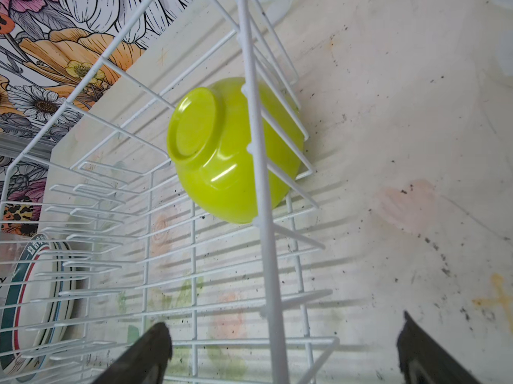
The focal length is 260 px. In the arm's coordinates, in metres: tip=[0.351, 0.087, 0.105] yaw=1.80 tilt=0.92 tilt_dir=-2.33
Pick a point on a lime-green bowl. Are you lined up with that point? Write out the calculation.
Lime-green bowl: at (210, 120)
Spot straight below the gripper: (366, 304)
Offset right in the image ≈ -0.062 m
Offset up in the image ≈ 0.107 m
Image right, in the arm's axes = (cos(yaw), sin(yaw)) = (cos(1.80), sin(1.80)) = (-0.227, 0.974)
Image up, in the arm's axes = (-sin(yaw), cos(yaw)) = (-0.974, -0.227)
Move = offset right × image right + offset up × image up = -0.062 × (-0.227, 0.974) + 0.107 × (-0.974, -0.227) = (-0.090, -0.085) m
Target = tip + move = (0.351, 0.087) + (-0.090, -0.085) = (0.261, 0.002) m
Distance to move = √((-0.090)² + (-0.085)²) = 0.124 m
Lined up (within 0.02 m)? 0.124 ≥ 0.02, so no
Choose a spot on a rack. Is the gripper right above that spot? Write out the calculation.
Rack: at (107, 200)
Spot straight below the gripper: (366, 304)
Offset right in the image ≈ -0.421 m
Offset up in the image ≈ 0.122 m
Image right, in the arm's axes = (cos(yaw), sin(yaw)) = (cos(1.80), sin(1.80)) = (-0.227, 0.974)
Image up, in the arm's axes = (-sin(yaw), cos(yaw)) = (-0.974, -0.227)
Move = offset right × image right + offset up × image up = -0.421 × (-0.227, 0.974) + 0.122 × (-0.974, -0.227) = (-0.023, -0.438) m
Target = tip + move = (0.351, 0.087) + (-0.023, -0.438) = (0.328, -0.351) m
Distance to move = √((-0.023)² + (-0.438)²) = 0.439 m
Lined up (within 0.02 m)? 0.439 ≥ 0.02, so no
